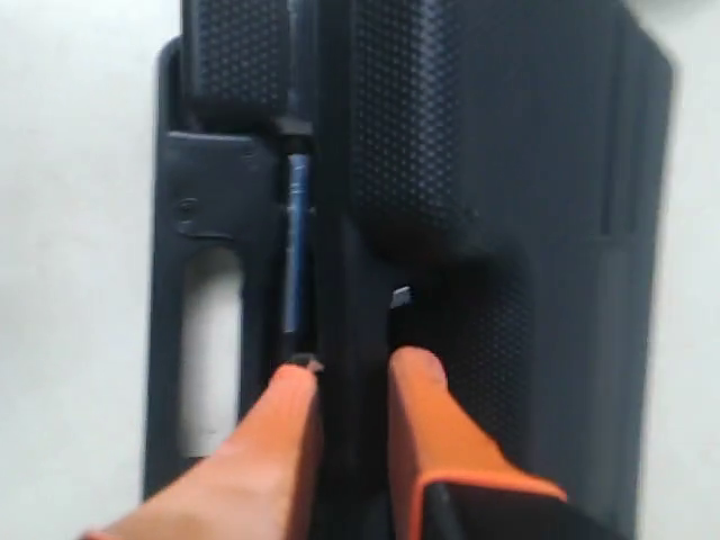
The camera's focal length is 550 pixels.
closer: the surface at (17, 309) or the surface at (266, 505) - the surface at (266, 505)
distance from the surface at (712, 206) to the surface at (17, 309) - 14 inches
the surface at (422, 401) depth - 4 inches
